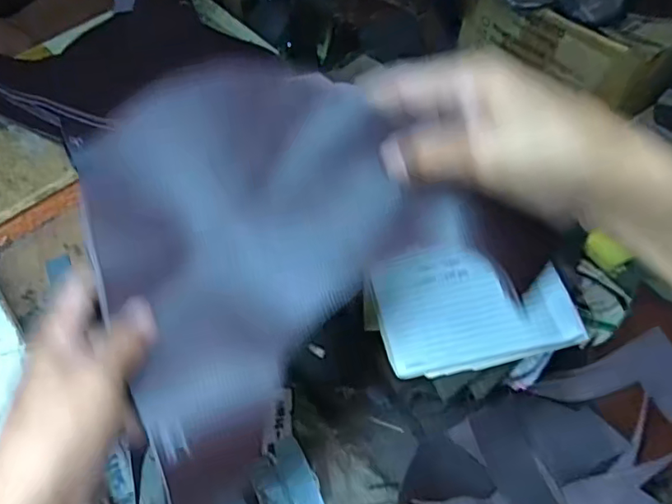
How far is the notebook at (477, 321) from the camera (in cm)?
46.0
